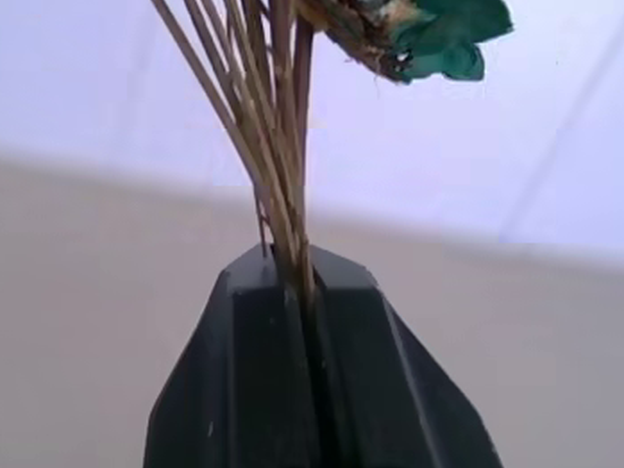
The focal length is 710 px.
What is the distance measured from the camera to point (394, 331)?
0.248 feet

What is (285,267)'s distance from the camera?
85mm

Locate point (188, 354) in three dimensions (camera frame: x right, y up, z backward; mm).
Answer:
(-13, -13, -76)

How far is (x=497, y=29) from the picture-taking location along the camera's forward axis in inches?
4.27

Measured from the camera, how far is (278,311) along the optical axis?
77mm

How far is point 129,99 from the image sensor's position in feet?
1.775

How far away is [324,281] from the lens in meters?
0.081

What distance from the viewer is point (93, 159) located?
21.73 inches

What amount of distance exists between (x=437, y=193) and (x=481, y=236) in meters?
0.059

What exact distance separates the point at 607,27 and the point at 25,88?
0.485 m

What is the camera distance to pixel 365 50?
10.3cm

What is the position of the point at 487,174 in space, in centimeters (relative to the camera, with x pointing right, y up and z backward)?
(16.1, 5.6, -68.7)

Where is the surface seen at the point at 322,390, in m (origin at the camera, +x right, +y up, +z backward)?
(0.001, -0.015, -0.070)

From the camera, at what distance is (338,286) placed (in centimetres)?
8.0

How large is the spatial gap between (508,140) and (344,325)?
2.058 feet
